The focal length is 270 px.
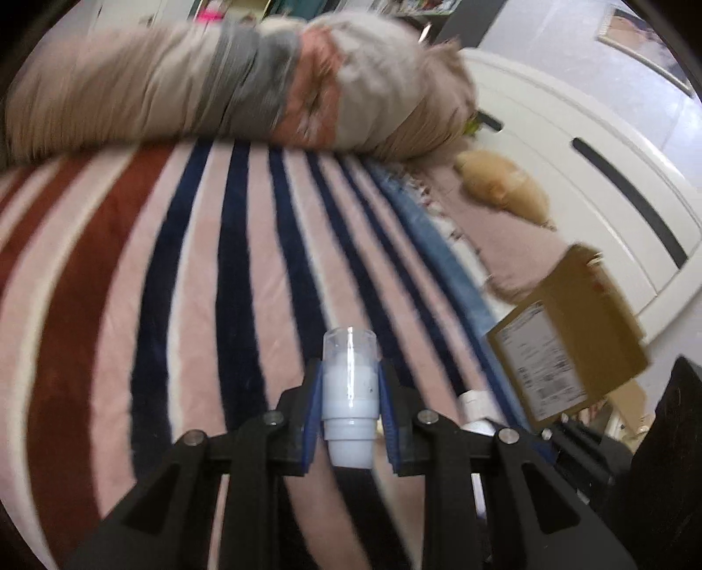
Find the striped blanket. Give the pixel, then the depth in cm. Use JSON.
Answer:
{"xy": [198, 285], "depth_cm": 20.8}

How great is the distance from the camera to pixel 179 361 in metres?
0.16

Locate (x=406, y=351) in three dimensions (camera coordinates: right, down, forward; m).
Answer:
(0.055, 0.054, 0.255)

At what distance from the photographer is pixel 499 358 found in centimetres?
29.7

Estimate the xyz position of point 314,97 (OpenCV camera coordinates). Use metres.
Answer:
(-0.064, -0.365, 0.390)

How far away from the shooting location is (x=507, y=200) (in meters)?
0.46

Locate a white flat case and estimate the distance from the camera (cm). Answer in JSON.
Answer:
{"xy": [476, 405], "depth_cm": 22.4}

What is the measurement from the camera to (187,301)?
0.19m

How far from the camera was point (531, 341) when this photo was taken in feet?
0.83

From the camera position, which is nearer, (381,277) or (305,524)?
(305,524)

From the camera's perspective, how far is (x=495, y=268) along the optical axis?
400 millimetres

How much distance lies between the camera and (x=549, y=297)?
226 millimetres

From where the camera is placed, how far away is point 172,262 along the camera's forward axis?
209 millimetres

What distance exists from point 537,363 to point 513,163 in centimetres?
63.5

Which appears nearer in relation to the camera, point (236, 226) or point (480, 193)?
point (236, 226)

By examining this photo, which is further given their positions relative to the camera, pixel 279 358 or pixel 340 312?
pixel 340 312

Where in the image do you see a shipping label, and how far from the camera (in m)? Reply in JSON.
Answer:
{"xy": [543, 359], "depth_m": 0.236}

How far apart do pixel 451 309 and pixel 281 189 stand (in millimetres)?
289

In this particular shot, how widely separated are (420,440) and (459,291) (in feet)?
1.06

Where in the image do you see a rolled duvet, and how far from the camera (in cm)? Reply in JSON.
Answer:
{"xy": [220, 87], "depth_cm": 28.9}

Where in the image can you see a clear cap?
[350,386]

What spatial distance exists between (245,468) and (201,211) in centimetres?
29.5

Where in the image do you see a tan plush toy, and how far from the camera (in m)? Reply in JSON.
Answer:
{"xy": [505, 188], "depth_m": 0.445}
